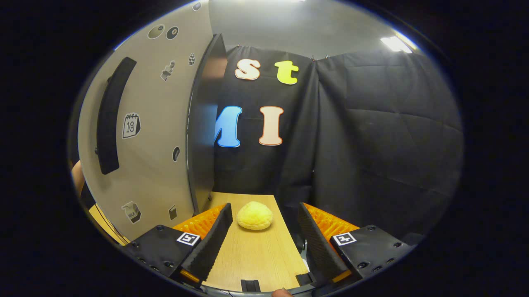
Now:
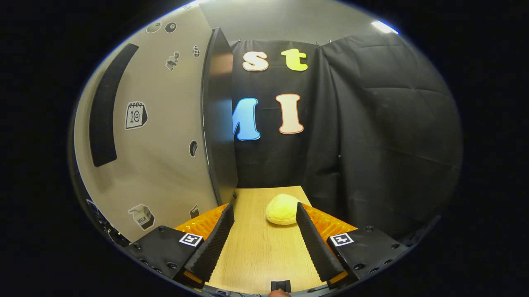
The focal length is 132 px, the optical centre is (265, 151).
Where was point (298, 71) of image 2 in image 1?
[287, 84]
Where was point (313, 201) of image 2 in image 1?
[284, 210]
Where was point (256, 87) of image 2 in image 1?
[243, 96]
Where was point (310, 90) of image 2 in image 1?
[294, 105]
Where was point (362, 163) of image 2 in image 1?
[335, 178]
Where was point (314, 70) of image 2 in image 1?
[303, 85]
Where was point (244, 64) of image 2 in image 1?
[236, 71]
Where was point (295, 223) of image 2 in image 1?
[265, 229]
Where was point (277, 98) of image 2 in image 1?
[262, 109]
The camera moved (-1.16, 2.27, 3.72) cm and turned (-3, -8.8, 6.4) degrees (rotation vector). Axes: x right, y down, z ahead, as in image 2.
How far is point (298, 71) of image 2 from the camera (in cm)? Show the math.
Same point in image 1: (287, 84)
Lens distortion: too large to triangulate
Estimated depth ≈ 74.8 cm
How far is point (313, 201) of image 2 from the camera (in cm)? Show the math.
Same point in image 1: (284, 210)
Lens distortion: too large to triangulate
Estimated depth ≈ 86.2 cm
